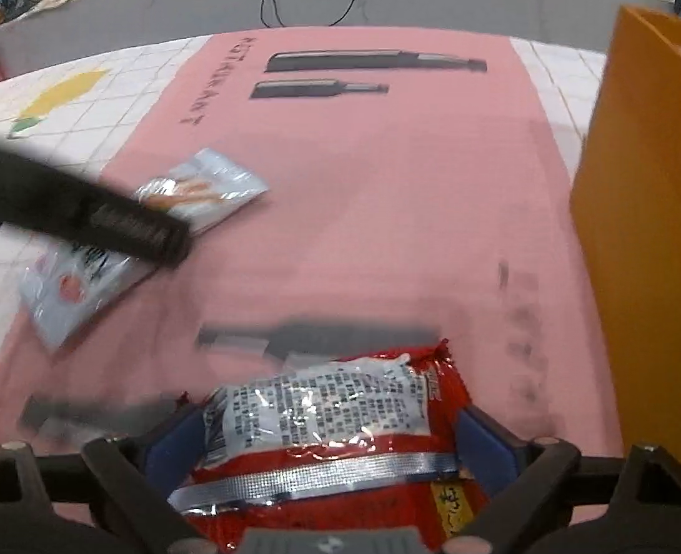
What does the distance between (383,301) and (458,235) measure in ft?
0.167

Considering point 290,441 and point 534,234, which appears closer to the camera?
point 290,441

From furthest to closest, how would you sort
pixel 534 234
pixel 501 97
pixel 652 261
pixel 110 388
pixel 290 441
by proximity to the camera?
pixel 501 97 → pixel 534 234 → pixel 110 388 → pixel 652 261 → pixel 290 441

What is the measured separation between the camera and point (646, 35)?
131 millimetres

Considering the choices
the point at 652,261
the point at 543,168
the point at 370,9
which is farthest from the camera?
the point at 370,9

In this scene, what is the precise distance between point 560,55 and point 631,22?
0.237 m

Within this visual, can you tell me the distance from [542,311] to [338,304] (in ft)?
0.274

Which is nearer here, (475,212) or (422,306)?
(422,306)

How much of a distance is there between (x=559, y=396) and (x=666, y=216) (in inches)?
2.96

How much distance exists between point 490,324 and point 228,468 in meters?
0.114

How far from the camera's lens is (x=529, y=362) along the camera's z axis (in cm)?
16.4

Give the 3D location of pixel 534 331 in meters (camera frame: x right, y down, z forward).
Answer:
(0.076, 0.021, 0.173)

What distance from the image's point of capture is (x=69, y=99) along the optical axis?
352 mm

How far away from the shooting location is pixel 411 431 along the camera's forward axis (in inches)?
4.57

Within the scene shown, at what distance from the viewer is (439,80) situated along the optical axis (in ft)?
1.007

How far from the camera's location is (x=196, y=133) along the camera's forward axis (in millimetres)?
279

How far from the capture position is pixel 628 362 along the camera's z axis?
15.0cm

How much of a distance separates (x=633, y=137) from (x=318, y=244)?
0.143m

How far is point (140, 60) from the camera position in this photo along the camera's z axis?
1.265 feet

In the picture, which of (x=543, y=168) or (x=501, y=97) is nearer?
(x=543, y=168)

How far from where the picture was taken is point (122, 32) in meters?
1.328

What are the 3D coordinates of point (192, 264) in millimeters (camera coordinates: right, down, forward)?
(-67, -6, 206)

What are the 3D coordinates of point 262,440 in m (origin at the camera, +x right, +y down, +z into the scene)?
(-0.020, 0.042, 0.115)
